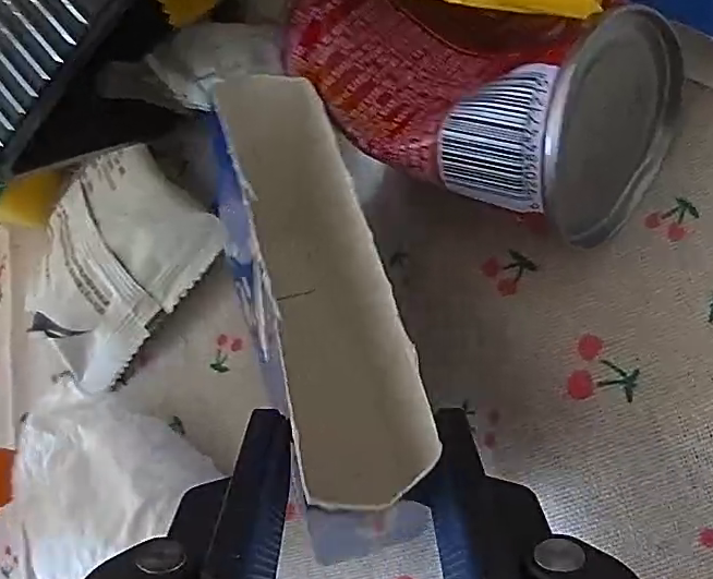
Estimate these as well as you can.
Query: Say how much deeper pixel (229, 300) sits than pixel (325, 21). Report lengths in centimeters. Tell me briefly.
Result: Pixel (229, 300) sits 5.6 centimeters further back.
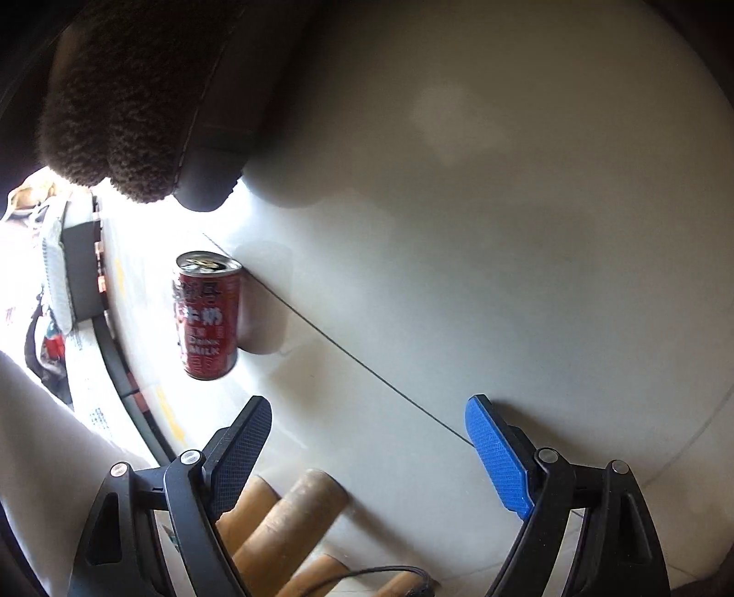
Query: Say how much deeper pixel (475, 554) sits than pixel (503, 180). Report lengths in centimeters. Tell me briefly.
Result: Pixel (475, 554) sits 6.4 centimeters further back.
